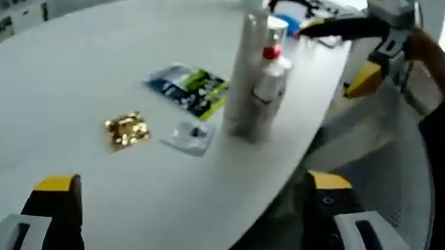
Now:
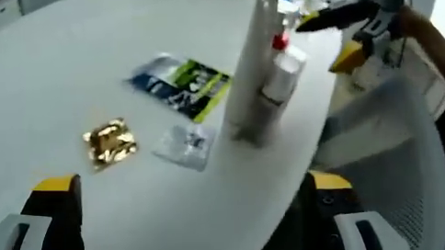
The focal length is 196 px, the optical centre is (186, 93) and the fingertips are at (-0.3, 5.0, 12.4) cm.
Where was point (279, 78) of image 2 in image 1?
[267, 81]
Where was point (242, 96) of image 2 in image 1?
[237, 96]
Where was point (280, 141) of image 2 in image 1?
[273, 138]
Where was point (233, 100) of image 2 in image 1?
[230, 100]
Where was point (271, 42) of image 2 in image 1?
[261, 53]
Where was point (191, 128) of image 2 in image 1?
[197, 124]
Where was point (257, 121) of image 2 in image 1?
[250, 118]
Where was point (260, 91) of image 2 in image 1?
[252, 92]
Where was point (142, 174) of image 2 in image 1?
[150, 157]
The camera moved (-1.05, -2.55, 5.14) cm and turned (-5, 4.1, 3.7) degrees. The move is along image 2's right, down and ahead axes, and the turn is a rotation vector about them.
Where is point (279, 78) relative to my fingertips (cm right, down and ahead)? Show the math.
In image 1: (267, 81)
Lens distortion: too large to triangulate
Depth by eye ≈ 16.9 cm
Right of the camera ≈ 8.8 cm
Down from the camera ≈ -1.4 cm
From the fingertips = (right, down, depth) − fingertips = (8.8, -1.4, 16.9) − (-0.3, 5.0, 12.4) = (9.1, -6.4, 4.5) cm
Between the fingers? no
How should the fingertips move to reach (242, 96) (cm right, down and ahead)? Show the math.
In image 1: (237, 96)
Lens distortion: small
With the camera's turn undone = (237, 96) rotated by (5, -4.1, -3.7) degrees = (222, 76)
Parallax in x = 222 − 242 = -20 px
Pixels from centre = 222 − 186 = 36 px
Depth = (focal length × move right − pixels from centre × move ahead) ÷ parallax = (196 × (-1.05) − 36 × 5.14) ÷ (-20) = (-205.8 − 185.04) ÷ (-20) = -390.84 ÷ (-20) = 19.5 cm
Right of the camera = (x − centre x) × depth ÷ focal length = (242 − 186) × 19.5 ÷ 196 = 5.6 cm
Down from the camera = (y − centre y) × depth ÷ focal length = (96 − 93) × 19.5 ÷ 196 = 0.3 cm
From the fingertips = (right, down, depth) − fingertips = (5.6, 0.3, 19.5) − (-0.3, 5.0, 12.4) = (5.9, -4.7, 7.1) cm
Between the fingers? no
